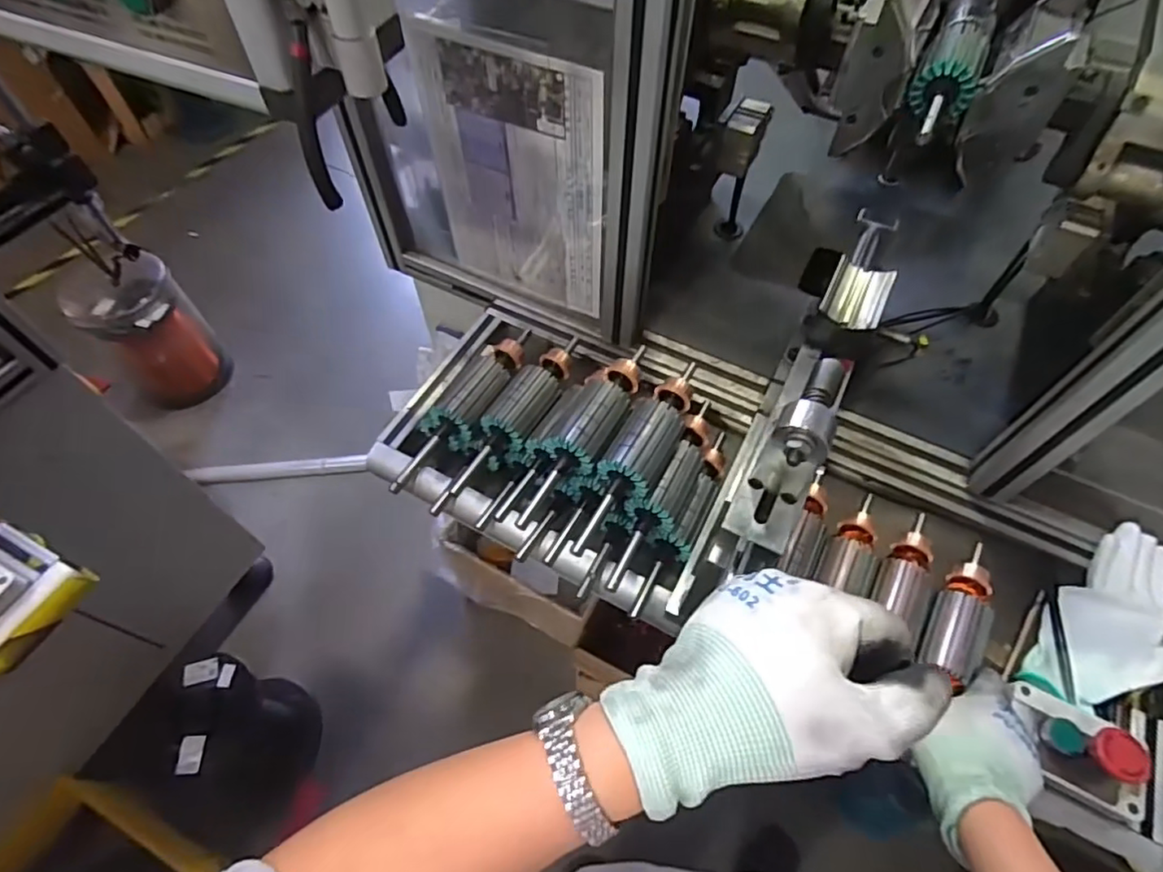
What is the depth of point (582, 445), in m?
0.548
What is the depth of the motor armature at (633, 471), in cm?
56.8
